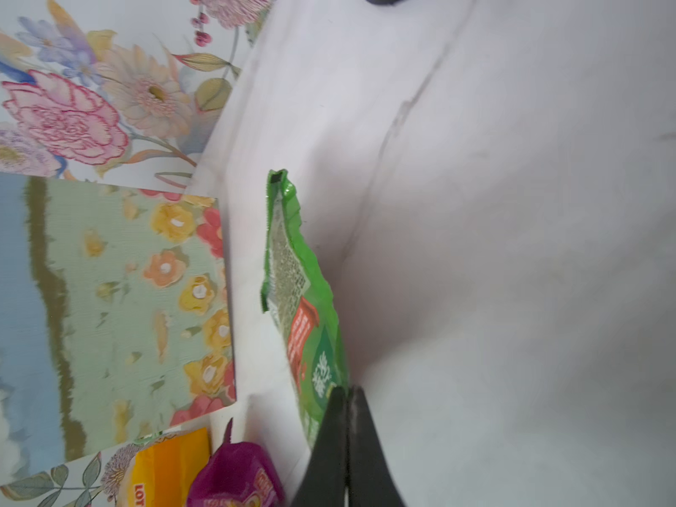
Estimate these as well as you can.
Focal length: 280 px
the spot at (x=250, y=242) observed depth (cm) ... 29
measured depth of the spot at (x=325, y=152) (cm) ... 20
Distance (the spot at (x=145, y=475), the spot at (x=214, y=245)) (cm) ... 22
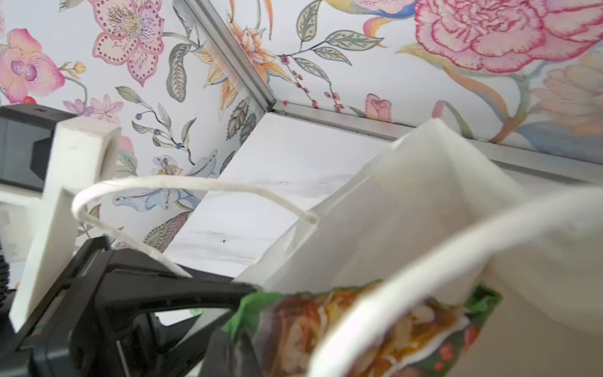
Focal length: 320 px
the spot at (x=324, y=83) observed depth (cm) ... 58
measured depth of the spot at (x=4, y=121) (cm) ... 11
Distance (the spot at (x=324, y=83), the spot at (x=100, y=100)) (cm) ... 40
